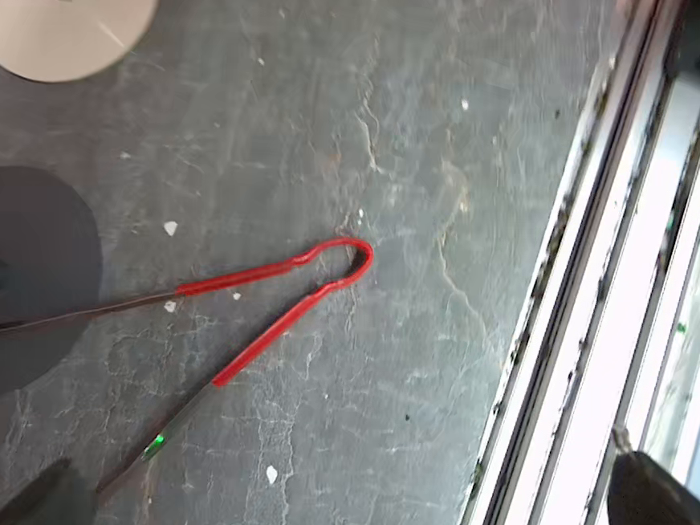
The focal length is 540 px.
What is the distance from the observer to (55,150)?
14.69 inches

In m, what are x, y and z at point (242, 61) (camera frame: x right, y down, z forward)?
(-0.077, -0.137, 0.375)

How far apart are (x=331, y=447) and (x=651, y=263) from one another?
23.0 centimetres

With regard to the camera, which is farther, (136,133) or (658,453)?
(136,133)

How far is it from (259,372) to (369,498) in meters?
0.096

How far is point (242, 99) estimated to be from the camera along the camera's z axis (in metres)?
0.372

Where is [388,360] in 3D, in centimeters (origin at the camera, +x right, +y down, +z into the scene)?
(2.5, 5.5, 35.3)

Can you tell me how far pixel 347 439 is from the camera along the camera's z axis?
1.147ft

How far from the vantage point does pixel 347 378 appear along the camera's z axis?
0.353 m

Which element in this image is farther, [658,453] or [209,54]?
[209,54]

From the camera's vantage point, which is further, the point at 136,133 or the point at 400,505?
the point at 136,133

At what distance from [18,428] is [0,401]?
0.066 feet

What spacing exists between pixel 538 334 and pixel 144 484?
258 mm

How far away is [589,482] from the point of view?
34.3cm

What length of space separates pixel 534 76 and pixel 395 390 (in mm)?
220

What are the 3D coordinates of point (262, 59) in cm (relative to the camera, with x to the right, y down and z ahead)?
(-6.3, -13.8, 37.4)

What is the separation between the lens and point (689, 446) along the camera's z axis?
1.120 feet

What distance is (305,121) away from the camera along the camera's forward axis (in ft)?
1.211

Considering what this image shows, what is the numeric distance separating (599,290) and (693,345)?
6.1 cm

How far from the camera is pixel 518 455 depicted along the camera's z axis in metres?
0.347

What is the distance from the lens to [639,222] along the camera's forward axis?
1.162ft
